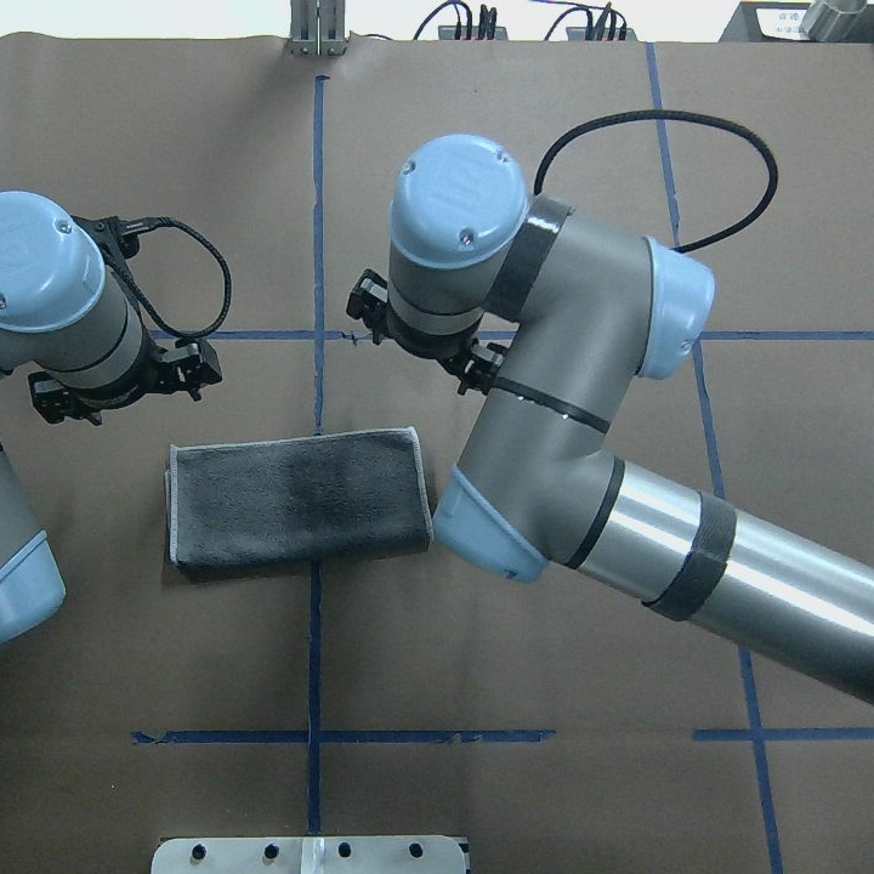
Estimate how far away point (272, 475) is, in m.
0.834
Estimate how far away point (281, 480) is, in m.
0.832
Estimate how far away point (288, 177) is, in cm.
97.0
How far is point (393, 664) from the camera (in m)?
0.781
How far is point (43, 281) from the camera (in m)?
0.454
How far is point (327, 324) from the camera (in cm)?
89.9
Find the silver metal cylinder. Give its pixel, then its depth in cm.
(826, 21), 107.9 cm
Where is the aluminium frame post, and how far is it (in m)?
(317, 27), 0.990 m
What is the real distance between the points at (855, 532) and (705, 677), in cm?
21.5
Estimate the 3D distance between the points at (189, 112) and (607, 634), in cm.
73.5
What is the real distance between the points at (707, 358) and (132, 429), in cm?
60.0
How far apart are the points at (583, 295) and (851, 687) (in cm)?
27.0
